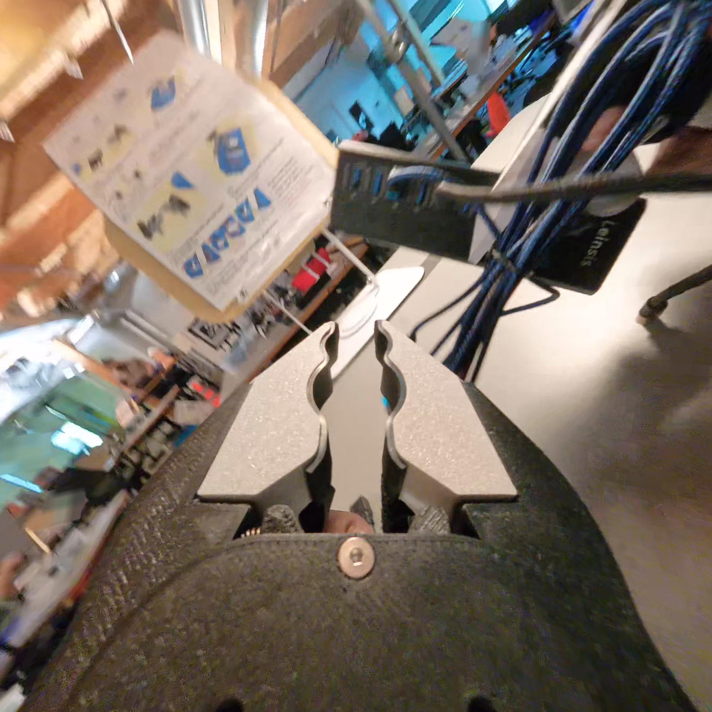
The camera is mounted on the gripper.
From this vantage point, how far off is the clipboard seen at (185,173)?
I'd estimate 17.2in.
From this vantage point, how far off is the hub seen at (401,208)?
I'd estimate 7.2in.
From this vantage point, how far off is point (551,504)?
I'd estimate 2.4in.
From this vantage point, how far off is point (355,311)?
I'd estimate 19.8in.
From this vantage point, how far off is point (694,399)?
I'd estimate 5.5in.
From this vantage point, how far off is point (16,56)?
I'd estimate 84.2in.
